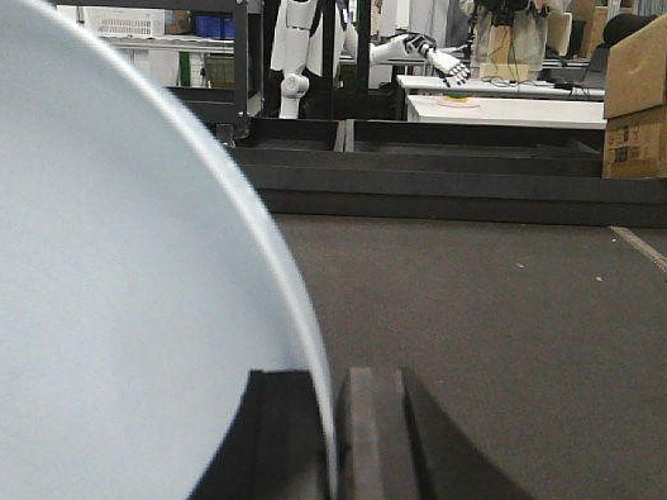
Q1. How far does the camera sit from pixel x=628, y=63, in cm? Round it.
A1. 110 cm

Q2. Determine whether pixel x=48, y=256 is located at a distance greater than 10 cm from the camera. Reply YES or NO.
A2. YES

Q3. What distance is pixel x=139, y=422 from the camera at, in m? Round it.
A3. 0.15 m

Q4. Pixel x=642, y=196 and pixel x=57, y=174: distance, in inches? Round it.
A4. 40 in

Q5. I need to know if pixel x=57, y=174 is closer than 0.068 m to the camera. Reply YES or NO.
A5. NO

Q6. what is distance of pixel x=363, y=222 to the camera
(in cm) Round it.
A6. 100 cm

